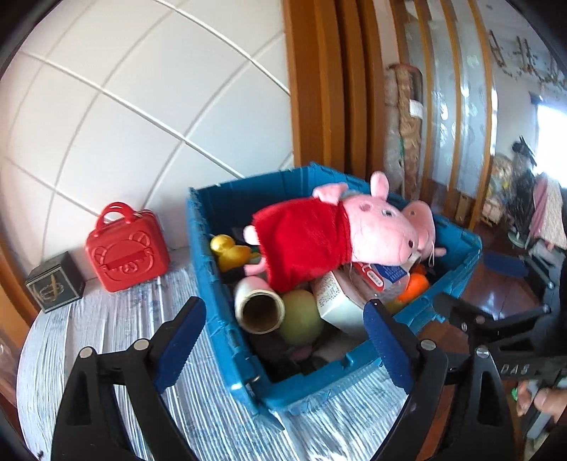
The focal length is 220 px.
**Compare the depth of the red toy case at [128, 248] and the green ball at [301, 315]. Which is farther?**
I think the red toy case.

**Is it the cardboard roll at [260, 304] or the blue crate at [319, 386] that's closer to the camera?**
The blue crate is nearer the lens.

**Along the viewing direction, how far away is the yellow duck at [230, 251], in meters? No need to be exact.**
The depth is 0.29 m.

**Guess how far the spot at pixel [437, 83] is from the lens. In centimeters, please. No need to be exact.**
Around 85 cm.

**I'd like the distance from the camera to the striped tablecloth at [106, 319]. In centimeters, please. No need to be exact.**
Roughly 51 cm from the viewpoint.

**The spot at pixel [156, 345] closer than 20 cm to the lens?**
Yes

